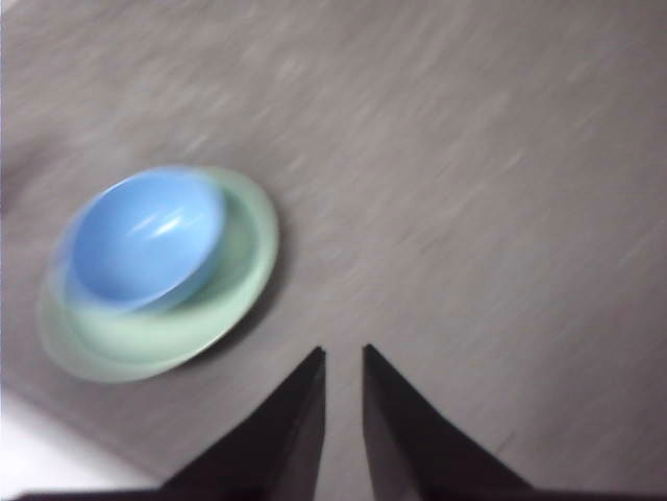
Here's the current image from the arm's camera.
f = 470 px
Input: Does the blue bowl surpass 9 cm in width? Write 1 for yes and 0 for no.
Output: 1
